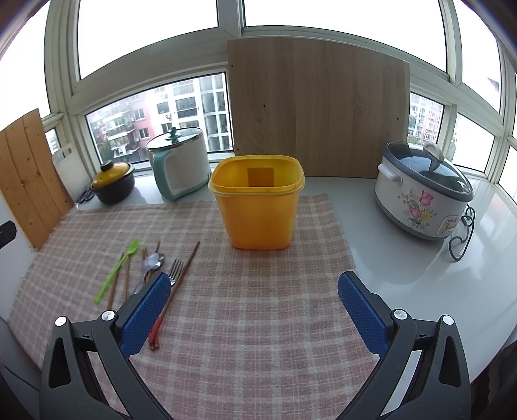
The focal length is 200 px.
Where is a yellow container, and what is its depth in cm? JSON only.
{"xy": [257, 190], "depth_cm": 26.6}
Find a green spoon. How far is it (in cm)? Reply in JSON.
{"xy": [133, 247], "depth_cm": 37.3}
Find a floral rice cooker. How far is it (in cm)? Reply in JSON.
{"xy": [420, 190], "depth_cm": 28.0}
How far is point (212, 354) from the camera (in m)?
0.22
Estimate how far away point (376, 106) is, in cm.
42.8
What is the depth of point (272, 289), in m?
0.30
